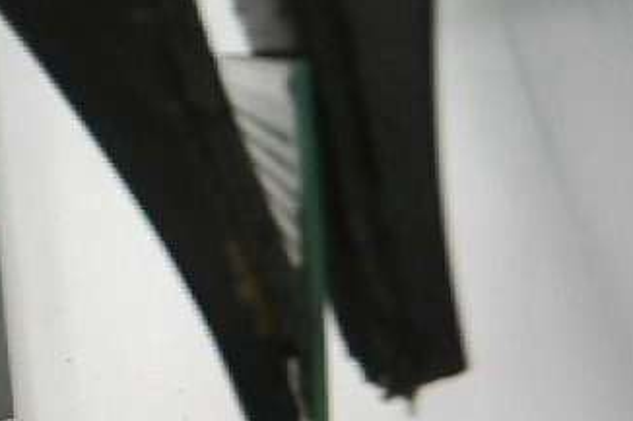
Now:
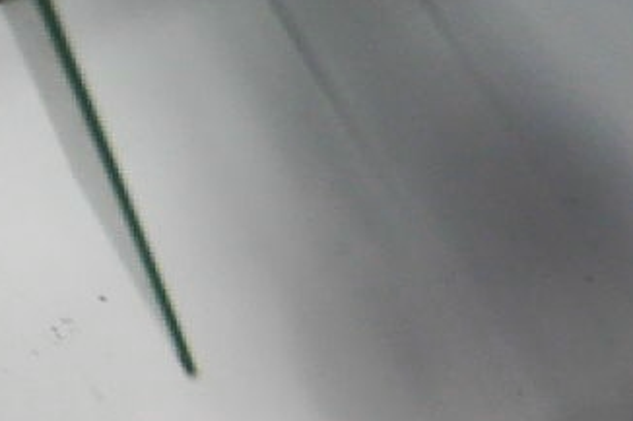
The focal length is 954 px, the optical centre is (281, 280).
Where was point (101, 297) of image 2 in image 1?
hidden
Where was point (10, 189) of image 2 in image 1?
hidden
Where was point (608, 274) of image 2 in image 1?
out of view
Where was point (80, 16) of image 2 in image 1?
[461, 13]
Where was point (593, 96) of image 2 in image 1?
out of view
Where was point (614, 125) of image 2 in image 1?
out of view
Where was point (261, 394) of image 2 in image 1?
[576, 390]
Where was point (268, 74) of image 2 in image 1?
out of view
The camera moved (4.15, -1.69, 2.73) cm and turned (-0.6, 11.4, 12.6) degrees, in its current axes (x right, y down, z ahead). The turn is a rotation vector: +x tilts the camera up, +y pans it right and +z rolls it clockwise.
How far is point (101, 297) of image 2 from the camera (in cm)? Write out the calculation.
In image 1: hidden, so can't triangulate
Depth ≈ 29.1 cm
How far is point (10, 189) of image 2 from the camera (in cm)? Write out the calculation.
In image 1: hidden, so can't triangulate
Depth ≈ 30.4 cm
